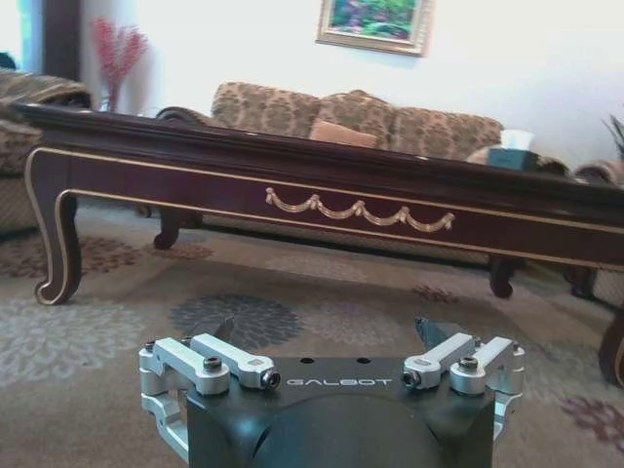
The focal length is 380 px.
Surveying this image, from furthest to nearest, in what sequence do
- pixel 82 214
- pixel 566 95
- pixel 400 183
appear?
pixel 566 95 > pixel 82 214 > pixel 400 183

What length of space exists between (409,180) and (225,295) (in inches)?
28.03

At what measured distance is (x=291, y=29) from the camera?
288.9cm

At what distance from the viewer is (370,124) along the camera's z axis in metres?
2.69

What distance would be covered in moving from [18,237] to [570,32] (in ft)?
12.09

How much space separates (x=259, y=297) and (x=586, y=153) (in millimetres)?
2957

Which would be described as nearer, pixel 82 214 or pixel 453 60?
pixel 82 214

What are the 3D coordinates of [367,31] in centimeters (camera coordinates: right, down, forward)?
(45.2, -154.9, 286.0)

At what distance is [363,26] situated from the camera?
285.5 cm

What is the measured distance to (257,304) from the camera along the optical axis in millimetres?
1233

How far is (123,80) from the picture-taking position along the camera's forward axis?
2912 millimetres

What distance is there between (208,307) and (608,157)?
316.9 cm

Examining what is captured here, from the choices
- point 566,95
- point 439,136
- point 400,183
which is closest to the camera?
point 400,183

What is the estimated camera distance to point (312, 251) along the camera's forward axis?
2.10 m

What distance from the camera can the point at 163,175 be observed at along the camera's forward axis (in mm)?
941

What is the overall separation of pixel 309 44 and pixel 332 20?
24.0cm

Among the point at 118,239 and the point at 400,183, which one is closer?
the point at 400,183

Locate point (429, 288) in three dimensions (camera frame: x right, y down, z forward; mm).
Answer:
(540, 227, 1684)

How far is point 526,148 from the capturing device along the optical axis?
124.0 cm

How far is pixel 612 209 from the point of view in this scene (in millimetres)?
904

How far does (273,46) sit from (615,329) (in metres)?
2.78

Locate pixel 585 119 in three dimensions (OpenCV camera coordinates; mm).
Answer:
(2121, -896, 2878)

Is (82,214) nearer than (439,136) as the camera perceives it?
Yes
